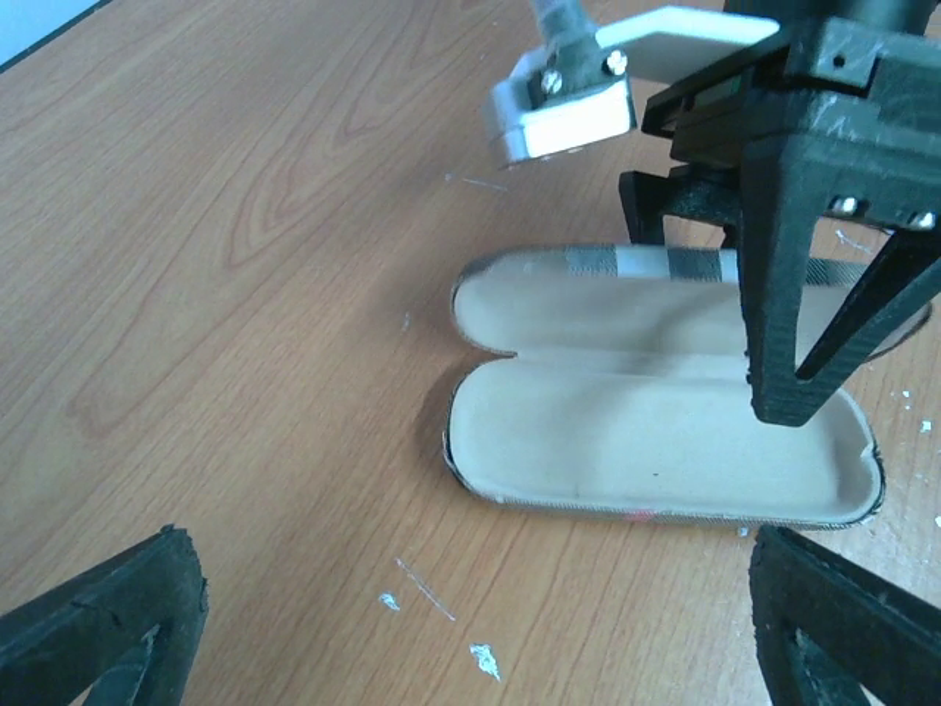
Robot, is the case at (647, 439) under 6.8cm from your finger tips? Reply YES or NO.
NO.

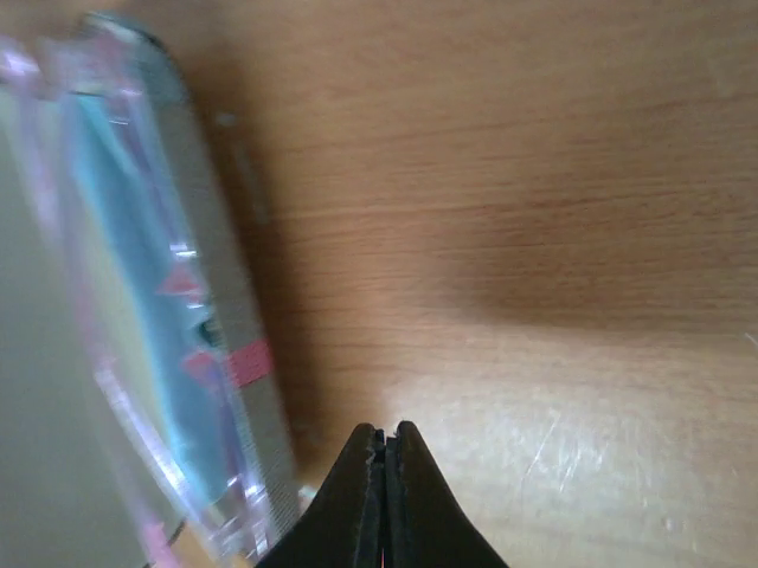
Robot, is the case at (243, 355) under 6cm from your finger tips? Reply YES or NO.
YES.

